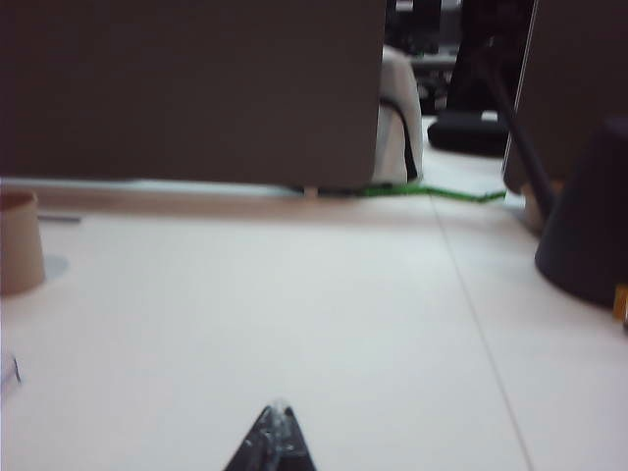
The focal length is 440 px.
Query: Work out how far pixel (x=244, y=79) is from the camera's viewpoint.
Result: 25.7 in
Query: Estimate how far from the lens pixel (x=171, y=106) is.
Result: 26.8 in
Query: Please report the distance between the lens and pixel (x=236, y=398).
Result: 13.9 in
